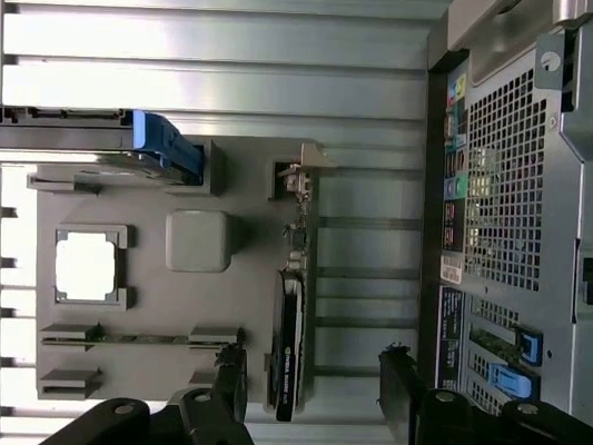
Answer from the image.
Does the spot at column 369, row 384 appear deeper in the image than the spot at column 473, row 79? True or false? Answer: true
Is the spot at column 90, row 40 more than 20 centimetres from where the picture was taken? True or false? Answer: true
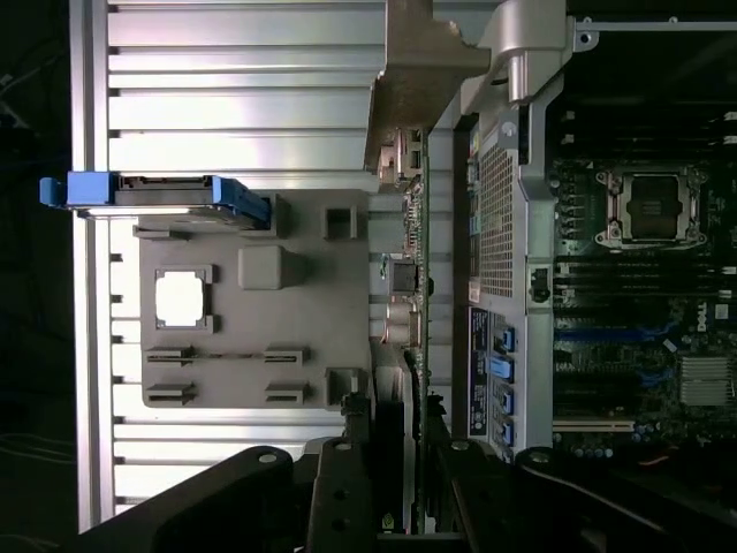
Does the spot at column 335, row 273 appear deeper in the image than the spot at column 67, row 311? True or false? Answer: false
Is the spot at column 54, row 449 more than 80 centimetres from where the picture was taken? True or false? Answer: true
